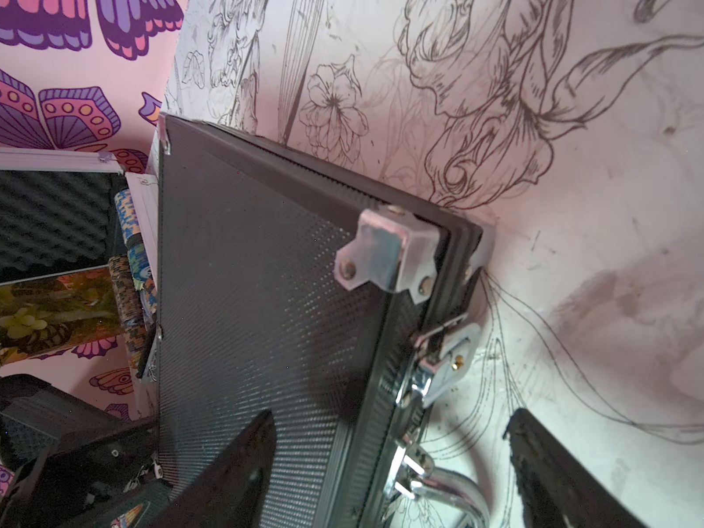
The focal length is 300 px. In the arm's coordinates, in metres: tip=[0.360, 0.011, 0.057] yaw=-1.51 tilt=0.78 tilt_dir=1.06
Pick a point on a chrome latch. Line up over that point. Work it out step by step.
Chrome latch: at (438, 361)
Going straight down, the gripper lands at: (399, 423)
Error right in the image ≈ 0.009 m
Error up in the image ≈ 0.019 m
Image right, in the arm's axes = (cos(yaw), sin(yaw)) = (cos(-1.51), sin(-1.51)) = (0.061, -0.998)
Image up, in the arm's axes = (-sin(yaw), cos(yaw)) = (0.998, 0.061)
Move = error right × image right + error up × image up = 0.009 × (0.061, -0.998) + 0.019 × (0.998, 0.061) = (0.020, -0.008) m
Goal = tip + move = (0.360, 0.011) + (0.020, -0.008) = (0.380, 0.003) m
Length of the move = √(0.020² + (-0.008)²) = 0.022 m
Lined up already (within 0.02 m)? 0.022 ≥ 0.02, so no
